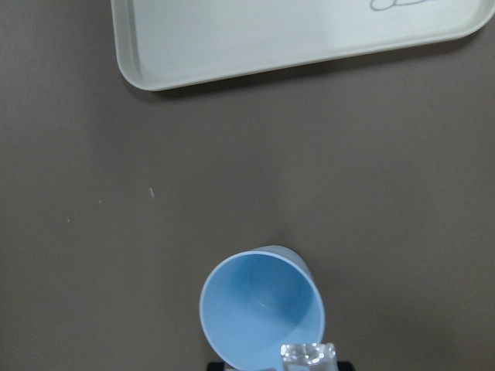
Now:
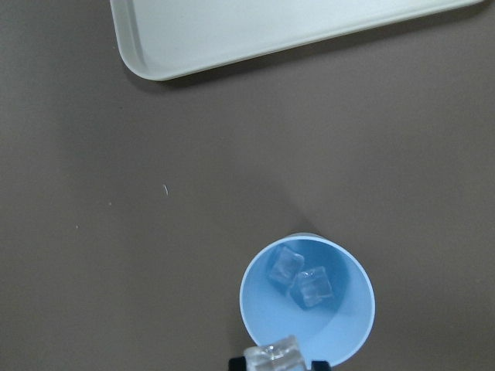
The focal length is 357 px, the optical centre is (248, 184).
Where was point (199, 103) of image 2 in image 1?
[188, 114]
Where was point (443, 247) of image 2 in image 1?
[407, 270]
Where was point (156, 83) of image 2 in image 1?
[150, 92]
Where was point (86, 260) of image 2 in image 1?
[74, 253]
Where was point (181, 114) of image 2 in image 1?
[171, 124]
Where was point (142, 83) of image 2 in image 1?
[137, 92]
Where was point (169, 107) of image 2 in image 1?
[161, 116]
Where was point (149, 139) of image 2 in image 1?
[140, 144]
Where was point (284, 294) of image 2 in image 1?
[248, 302]
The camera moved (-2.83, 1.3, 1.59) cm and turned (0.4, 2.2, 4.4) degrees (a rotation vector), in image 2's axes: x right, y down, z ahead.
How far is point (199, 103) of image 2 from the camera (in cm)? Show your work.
Same point in image 1: (188, 114)
Lens distortion: small
With the camera's turn undone = (188, 114) rotated by (-0.4, -2.2, -4.4) degrees = (169, 121)
Disparity in x = 169 - 199 = -30 px
Pixels from centre = 169 - 248 = -79 px
Depth = (focal length * move right - pixels from centre * move ahead) / disparity = (357 * (-2.83) - (-79) * 1.59) / (-30) = (-1010.31 - (-125.61)) / (-30) = -884.7 / (-30) = 29.5 cm
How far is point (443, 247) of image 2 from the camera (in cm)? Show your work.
Same point in image 1: (407, 270)
Lens distortion: small
With the camera's turn undone = (407, 270) rotated by (-0.4, -2.2, -4.4) degrees = (397, 259)
Disparity in x = 397 - 443 = -46 px
Pixels from centre = 397 - 248 = 149 px
Depth = (focal length * move right - pixels from centre * move ahead) / disparity = (357 * (-2.83) - 149 * 1.59) / (-46) = (-1010.31 - 236.91) / (-46) = -1247.22 / (-46) = 27.1 cm
